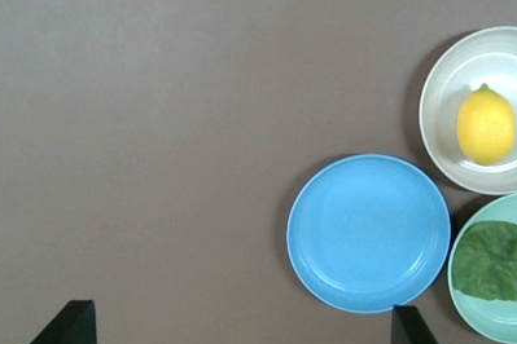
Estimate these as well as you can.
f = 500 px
Q1. To pick up the lemon, how wide is it across? Use meters. Use a full sentence.
A1. Measured across, the lemon comes to 0.075 m.

Q2. In this picture, how far from the camera is the lemon? Use meters. Use a full sentence.
A2. The estimated depth of the lemon from the camera is 0.556 m.

Q3. how wide would u say the blue plate near 368,230 is
Use meters. Use a full sentence.
A3. The real-world width of the blue plate near 368,230 is close to 0.196 m.

Q4. From where this photo was taken, how far away is the blue plate near 368,230? Use meters. Use a full sentence.
A4. Relative to the camera, the blue plate near 368,230 sits at a depth of 0.619 m.

